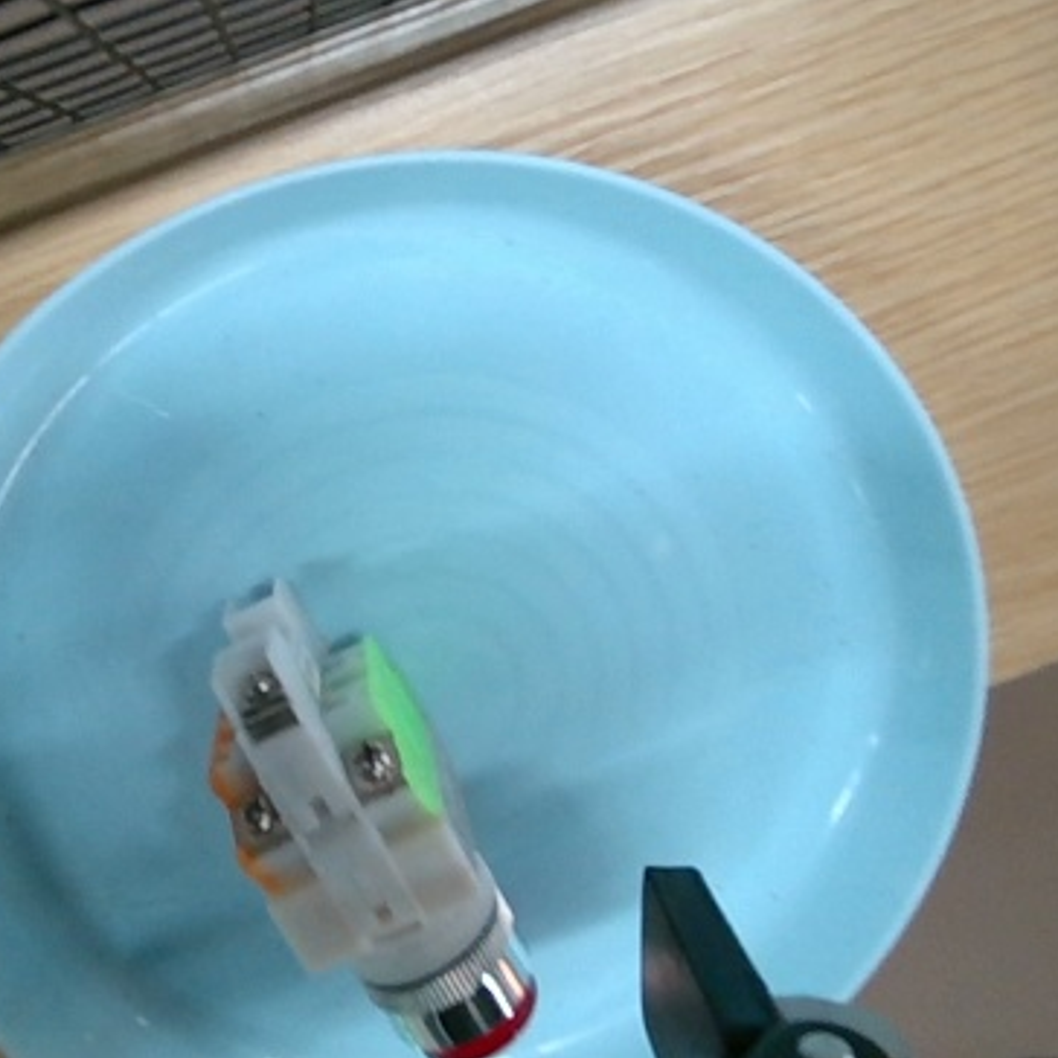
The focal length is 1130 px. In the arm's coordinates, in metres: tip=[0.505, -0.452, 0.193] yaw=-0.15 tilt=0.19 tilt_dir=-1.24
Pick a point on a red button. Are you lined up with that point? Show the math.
Red button: pixel (350, 824)
Where the gripper would land: (315, 888)
Offset right in the image ≈ 0.006 m
Offset up in the image ≈ 0.010 m
Image right, in the arm's axes = (cos(yaw), sin(yaw)) = (cos(-0.15), sin(-0.15)) = (0.989, -0.149)
Image up, in the arm's axes = (-sin(yaw), cos(yaw)) = (0.149, 0.989)
Move = offset right · image right + offset up · image up = 0.006 · (0.989, -0.149) + 0.010 · (0.149, 0.989) = (0.007, 0.009) m
New position = tip + move = (0.505, -0.452) + (0.007, 0.009) = (0.512, -0.443) m
Length of the move = √(0.007² + 0.009²) = 0.011 m
Lined up (within 0.02 m)? 0.011 < 0.02, so yes
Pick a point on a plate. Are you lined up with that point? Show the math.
Plate: pixel (608, 492)
Where the gripper would land: (315, 888)
Offset right in the image ≈ 0.055 m
Offset up in the image ≈ 0.047 m
Image right, in the arm's axes = (cos(yaw), sin(yaw)) = (cos(-0.15), sin(-0.15)) = (0.989, -0.149)
Image up, in the arm's axes = (-sin(yaw), cos(yaw)) = (0.149, 0.989)
Move = offset right · image right + offset up · image up = 0.055 · (0.989, -0.149) + 0.047 · (0.149, 0.989) = (0.061, 0.038) m
New position = tip + move = (0.505, -0.452) + (0.061, 0.038) = (0.566, -0.414) m
Length of the move = √(0.061² + 0.038²) = 0.072 m
Lined up (within 0.02 m)? 0.072 ≥ 0.02, so no
